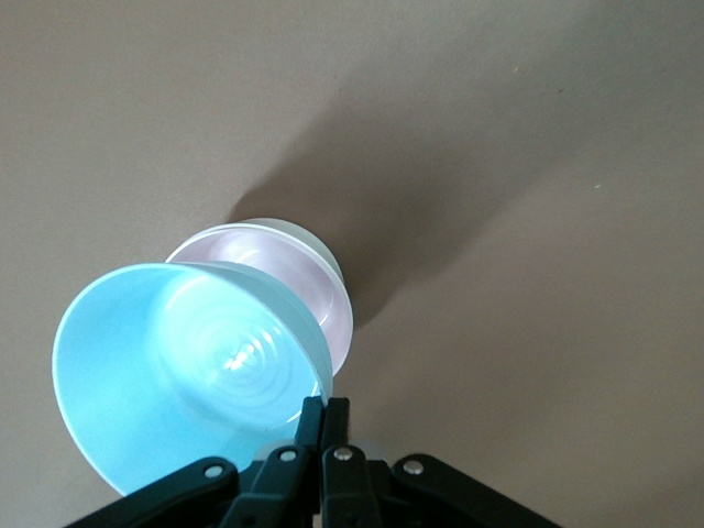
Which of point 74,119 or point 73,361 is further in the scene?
point 74,119

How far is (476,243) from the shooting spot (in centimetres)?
26.5

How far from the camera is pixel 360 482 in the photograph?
0.102 meters

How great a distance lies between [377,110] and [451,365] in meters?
0.180

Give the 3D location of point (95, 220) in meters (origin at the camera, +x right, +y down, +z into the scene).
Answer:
(-0.174, -0.030, 0.283)

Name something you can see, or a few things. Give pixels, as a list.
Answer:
- pink bowl (265, 257)

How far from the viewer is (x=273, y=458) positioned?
0.117 metres

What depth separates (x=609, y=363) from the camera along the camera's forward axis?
0.288m

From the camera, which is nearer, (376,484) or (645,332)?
(376,484)

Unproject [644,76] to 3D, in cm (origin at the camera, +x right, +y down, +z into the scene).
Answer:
(15.0, -9.8, 21.9)

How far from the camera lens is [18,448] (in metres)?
0.386

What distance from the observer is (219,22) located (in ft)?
0.758

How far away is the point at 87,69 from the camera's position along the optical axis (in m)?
0.247

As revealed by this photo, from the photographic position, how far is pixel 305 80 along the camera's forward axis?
238 mm

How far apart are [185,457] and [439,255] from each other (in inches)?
7.06

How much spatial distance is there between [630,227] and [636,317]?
0.063 metres

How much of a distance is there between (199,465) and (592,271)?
0.248m

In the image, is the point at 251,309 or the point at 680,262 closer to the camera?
the point at 251,309
